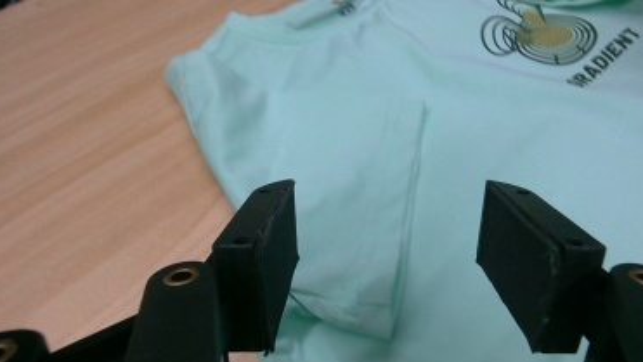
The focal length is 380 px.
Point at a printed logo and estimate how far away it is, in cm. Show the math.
Position in the image: (552, 38)
Opposite edges: (483, 24), (592, 43)
Apparent size = √((592 - 483)² + (43 - 24)²) = 111 px
Physical size ≈ 6.5 cm
Distance from the camera = focal length · physical size / apparent size = 380 · 6.5 / 111 = 22.3 cm
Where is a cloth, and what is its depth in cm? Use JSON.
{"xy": [564, 99], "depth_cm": 20.2}
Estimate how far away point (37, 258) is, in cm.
17.2
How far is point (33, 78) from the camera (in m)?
0.234
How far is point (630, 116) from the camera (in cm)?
19.5
